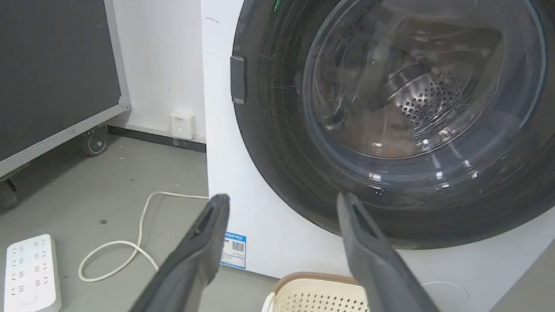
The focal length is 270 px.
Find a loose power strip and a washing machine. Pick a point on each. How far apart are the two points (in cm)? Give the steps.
Loose power strip: at (31, 280), depth: about 57.8 cm
Washing machine: at (217, 157), depth: about 49.2 cm
Gap in the image plane: about 51.0 cm
Depth gap = 57.8 - 49.2 = 8.6 cm
Total distance = sqrt(gap in the image plane^2 + depth gap^2) = sqrt(51.0^2 + 8.6^2) = 51.7 cm
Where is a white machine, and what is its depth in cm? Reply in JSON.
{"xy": [288, 241], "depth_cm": 56.6}
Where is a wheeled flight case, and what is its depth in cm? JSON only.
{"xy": [25, 63], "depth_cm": 69.7}
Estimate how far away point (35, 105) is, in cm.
75.0
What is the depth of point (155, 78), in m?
1.049
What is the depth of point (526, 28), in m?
0.314
